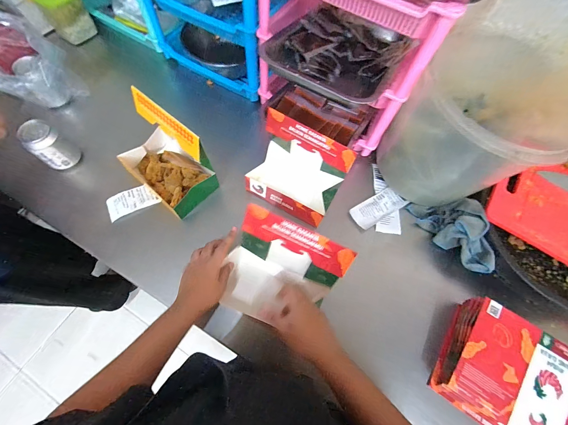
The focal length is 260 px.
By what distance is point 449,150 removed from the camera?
1.467ft

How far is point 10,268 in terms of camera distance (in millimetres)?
1087

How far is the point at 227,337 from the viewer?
459 mm

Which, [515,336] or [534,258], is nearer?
[515,336]

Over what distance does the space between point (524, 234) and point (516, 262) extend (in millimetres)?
55

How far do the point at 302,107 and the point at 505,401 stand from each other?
62.2 cm

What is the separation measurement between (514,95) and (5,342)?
1.885 m

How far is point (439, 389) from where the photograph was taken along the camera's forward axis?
435 millimetres

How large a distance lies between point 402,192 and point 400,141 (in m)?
0.107

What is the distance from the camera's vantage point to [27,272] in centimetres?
111.7

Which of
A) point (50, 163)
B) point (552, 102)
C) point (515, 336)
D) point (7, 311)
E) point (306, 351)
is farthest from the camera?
point (7, 311)

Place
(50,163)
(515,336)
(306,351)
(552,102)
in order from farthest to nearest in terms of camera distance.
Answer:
(50,163) → (552,102) → (515,336) → (306,351)

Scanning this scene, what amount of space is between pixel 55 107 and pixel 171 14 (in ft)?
1.175

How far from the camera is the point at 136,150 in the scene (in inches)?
21.90

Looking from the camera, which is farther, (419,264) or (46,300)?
(46,300)

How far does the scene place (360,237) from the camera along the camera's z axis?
21.52 inches

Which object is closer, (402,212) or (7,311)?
(402,212)

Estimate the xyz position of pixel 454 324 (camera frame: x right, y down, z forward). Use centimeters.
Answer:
(30.4, 20.1, 46.6)

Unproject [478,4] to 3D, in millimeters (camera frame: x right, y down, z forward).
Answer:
(324, -347, 434)

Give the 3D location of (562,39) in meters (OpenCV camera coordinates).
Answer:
(0.441, -0.275, 0.413)

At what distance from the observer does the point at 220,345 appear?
18.63 inches

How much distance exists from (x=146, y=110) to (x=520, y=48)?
66.5 centimetres

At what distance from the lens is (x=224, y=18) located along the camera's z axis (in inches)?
22.51
